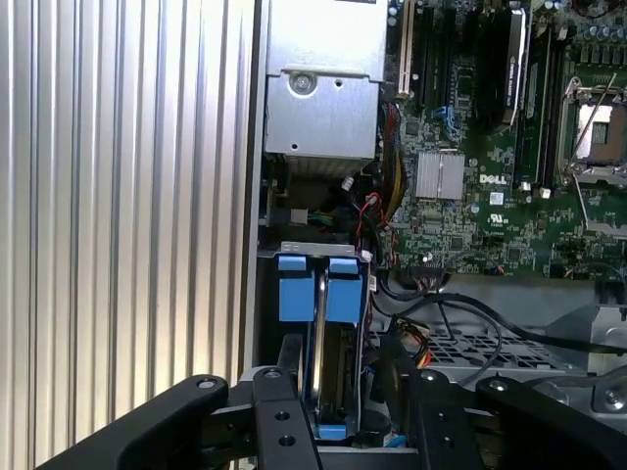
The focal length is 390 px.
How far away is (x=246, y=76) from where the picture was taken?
0.379m

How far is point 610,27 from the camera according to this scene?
36.2 cm

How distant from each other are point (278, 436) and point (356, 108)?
0.601ft

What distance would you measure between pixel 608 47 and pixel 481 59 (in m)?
0.122

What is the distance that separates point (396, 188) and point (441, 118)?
4.36 inches

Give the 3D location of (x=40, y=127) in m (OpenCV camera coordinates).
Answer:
(-0.271, -0.111, 0.378)

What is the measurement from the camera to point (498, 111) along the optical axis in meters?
0.308

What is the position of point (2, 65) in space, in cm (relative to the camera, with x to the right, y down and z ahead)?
(-30.1, -16.9, 37.0)

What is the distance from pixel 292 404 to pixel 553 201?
37.6 centimetres

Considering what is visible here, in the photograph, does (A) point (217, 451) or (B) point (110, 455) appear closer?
(B) point (110, 455)

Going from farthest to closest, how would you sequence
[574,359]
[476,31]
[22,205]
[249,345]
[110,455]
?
[22,205] → [476,31] → [574,359] → [249,345] → [110,455]

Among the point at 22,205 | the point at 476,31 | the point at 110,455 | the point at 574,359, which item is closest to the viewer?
the point at 110,455

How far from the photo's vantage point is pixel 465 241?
0.375 meters

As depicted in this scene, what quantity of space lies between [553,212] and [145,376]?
0.446m

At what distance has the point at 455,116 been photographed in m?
0.365

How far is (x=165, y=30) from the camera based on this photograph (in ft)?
1.225

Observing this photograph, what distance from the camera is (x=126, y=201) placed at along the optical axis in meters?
0.387

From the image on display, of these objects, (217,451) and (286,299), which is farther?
(286,299)

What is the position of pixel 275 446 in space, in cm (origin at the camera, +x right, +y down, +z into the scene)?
(-0.8, 4.3, 8.0)

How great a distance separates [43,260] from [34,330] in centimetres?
7.5

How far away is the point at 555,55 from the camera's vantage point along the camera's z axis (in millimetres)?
355

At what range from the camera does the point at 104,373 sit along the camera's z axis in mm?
401
